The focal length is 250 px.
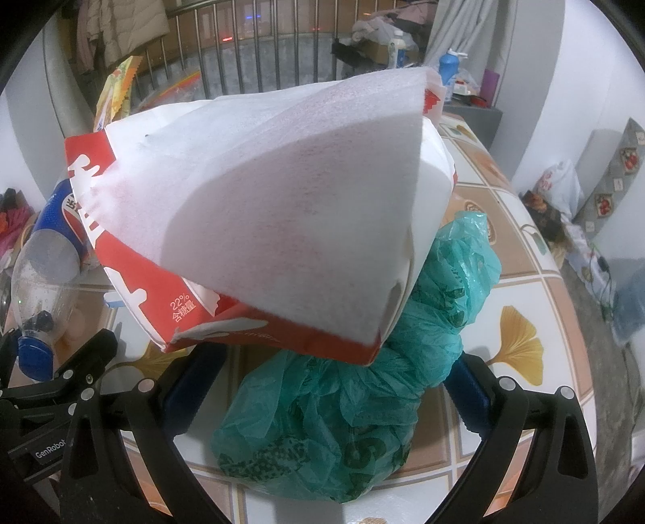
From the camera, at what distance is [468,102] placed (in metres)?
0.690

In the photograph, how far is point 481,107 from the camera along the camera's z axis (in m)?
0.699

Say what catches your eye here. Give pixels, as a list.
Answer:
- railing (257, 52)
- crumpled green plastic bag (363, 387)
- white foam sheet (290, 202)

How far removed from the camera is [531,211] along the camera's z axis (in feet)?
2.686

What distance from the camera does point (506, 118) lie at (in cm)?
77.9

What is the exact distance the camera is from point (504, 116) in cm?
78.0

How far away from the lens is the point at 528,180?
90.7 cm

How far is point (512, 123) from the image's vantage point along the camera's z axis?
0.760 m
